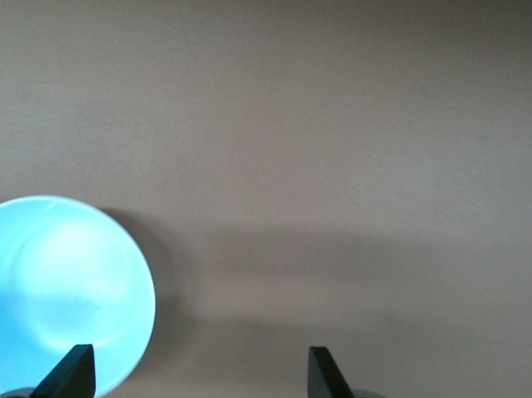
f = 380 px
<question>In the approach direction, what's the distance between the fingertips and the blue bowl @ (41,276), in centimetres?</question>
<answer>~7.9 centimetres</answer>
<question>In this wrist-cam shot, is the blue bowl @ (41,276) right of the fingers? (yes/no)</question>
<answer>no</answer>
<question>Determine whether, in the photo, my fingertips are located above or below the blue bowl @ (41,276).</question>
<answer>below</answer>
